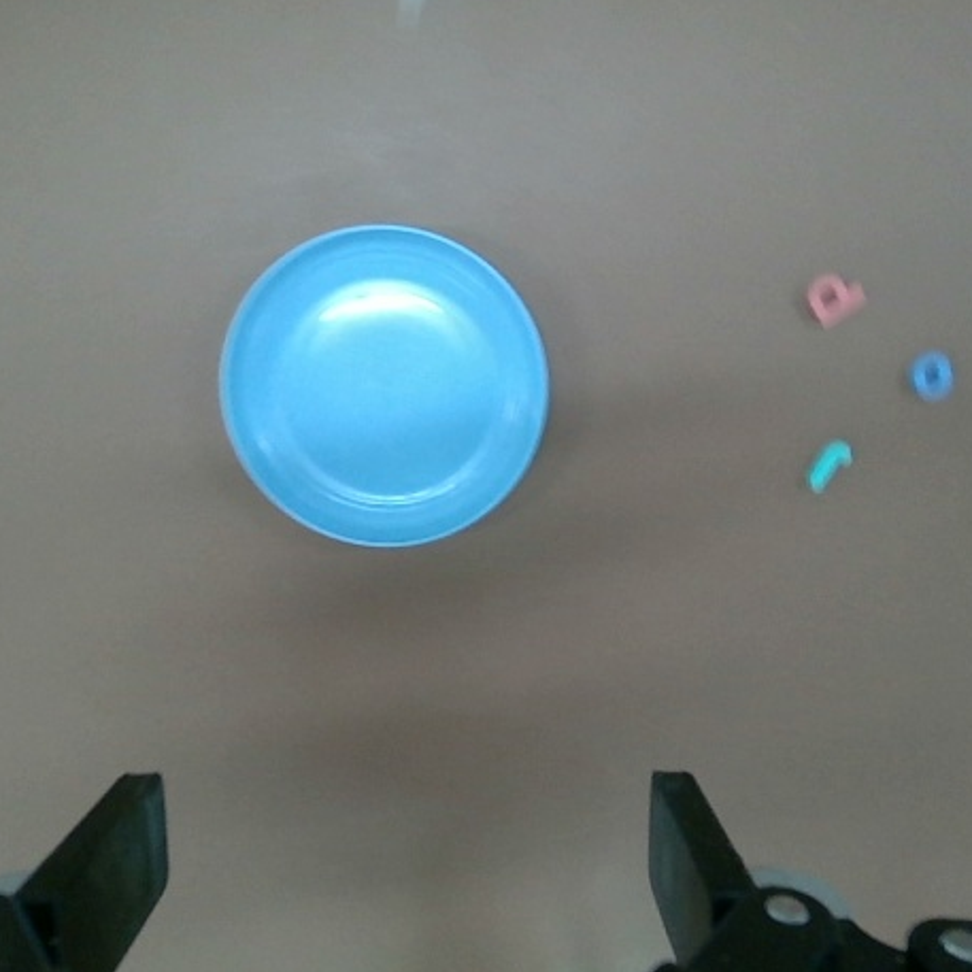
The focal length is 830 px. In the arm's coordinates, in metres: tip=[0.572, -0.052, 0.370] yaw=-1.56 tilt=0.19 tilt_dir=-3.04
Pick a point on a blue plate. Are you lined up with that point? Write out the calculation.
Blue plate: at (386, 388)
Where the gripper would land: (433, 415)
Gap right in the image ≈ -0.030 m
Gap up in the image ≈ 0.018 m
Image right, in the arm's axes = (cos(yaw), sin(yaw)) = (cos(-1.56), sin(-1.56)) = (0.011, -1.000)
Image up, in the arm's axes = (-sin(yaw), cos(yaw)) = (1.000, 0.011)
Move = gap right × image right + gap up × image up = -0.030 × (0.011, -1.000) + 0.018 × (1.000, 0.011) = (0.018, 0.030) m
Target = tip + move = (0.572, -0.052) + (0.018, 0.030) = (0.590, -0.022) m
Distance to move = √(0.018² + 0.030²) = 0.035 m
Lined up (within 0.02 m)? 0.035 ≥ 0.02, so no
